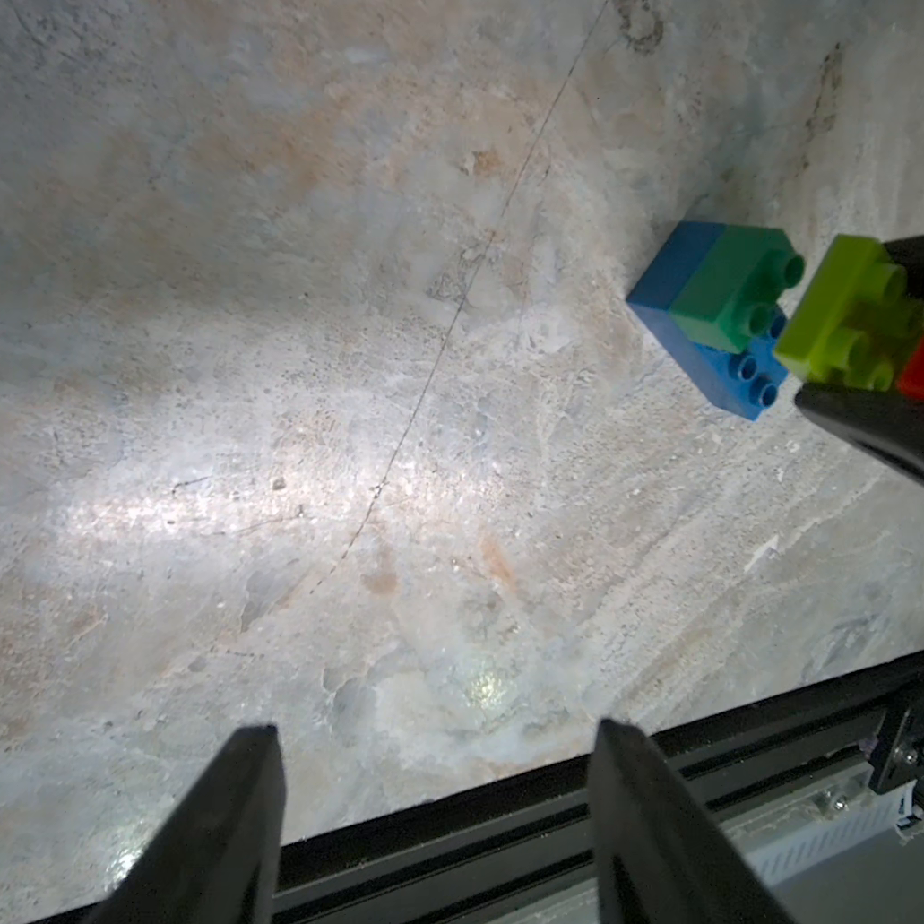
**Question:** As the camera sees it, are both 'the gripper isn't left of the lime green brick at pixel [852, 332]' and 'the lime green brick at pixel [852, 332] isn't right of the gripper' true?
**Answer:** No

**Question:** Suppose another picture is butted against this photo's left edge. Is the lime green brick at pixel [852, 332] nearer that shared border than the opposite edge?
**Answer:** No

